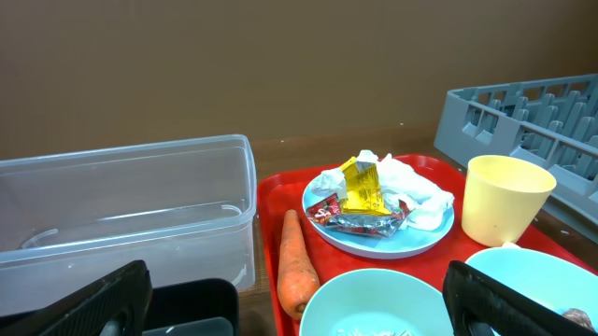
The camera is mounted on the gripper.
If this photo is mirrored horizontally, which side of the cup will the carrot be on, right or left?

right

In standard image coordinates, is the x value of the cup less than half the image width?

no

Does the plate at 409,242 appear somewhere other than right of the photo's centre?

no

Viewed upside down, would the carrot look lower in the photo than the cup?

no

